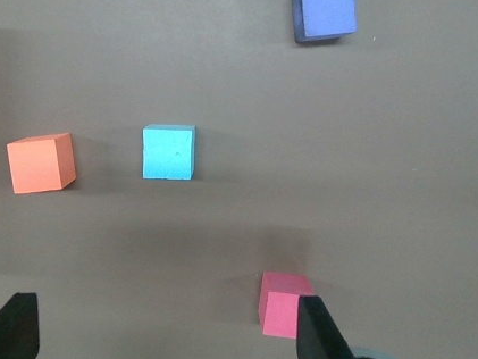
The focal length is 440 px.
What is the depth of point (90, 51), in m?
0.569
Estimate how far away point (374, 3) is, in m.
0.551
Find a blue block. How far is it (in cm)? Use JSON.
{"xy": [167, 142], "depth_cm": 52.0}
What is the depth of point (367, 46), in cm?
55.8
